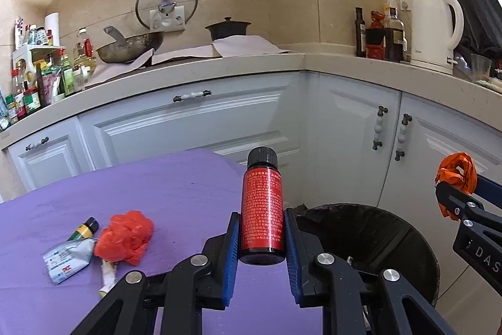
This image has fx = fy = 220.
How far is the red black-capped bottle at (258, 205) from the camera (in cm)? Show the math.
Real span ≈ 2.2 cm
Edges: (241, 205), (283, 206)
Apparent span = √((283 − 241)² + (206 − 205)²) = 42 px
Distance from the camera = focal length × real span / apparent span = 220 × 2.2 / 42 = 11.5 cm
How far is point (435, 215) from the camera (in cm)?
38.3
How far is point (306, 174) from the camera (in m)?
0.944
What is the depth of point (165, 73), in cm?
54.7
